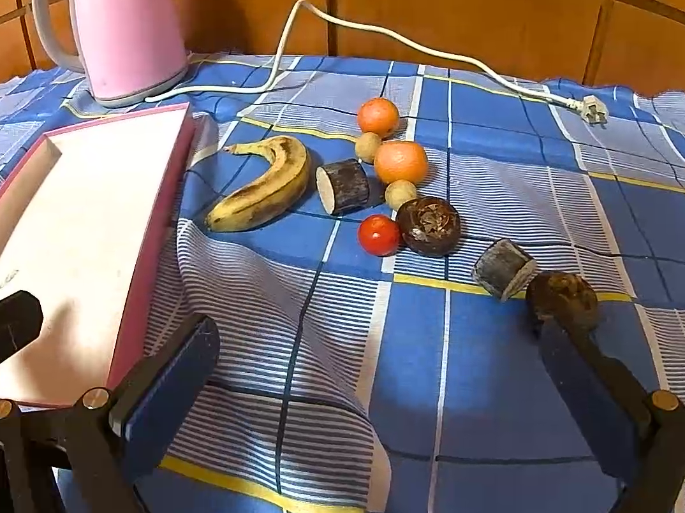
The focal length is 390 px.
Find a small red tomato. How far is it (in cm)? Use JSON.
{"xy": [379, 232], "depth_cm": 24.0}
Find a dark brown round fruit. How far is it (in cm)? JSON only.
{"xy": [428, 221], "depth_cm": 24.7}
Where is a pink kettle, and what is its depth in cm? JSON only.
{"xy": [131, 48], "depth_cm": 37.8}
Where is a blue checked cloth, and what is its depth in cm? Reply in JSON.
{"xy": [375, 462], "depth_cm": 12.5}
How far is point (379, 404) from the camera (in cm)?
16.8
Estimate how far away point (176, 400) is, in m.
0.075
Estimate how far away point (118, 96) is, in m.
0.401
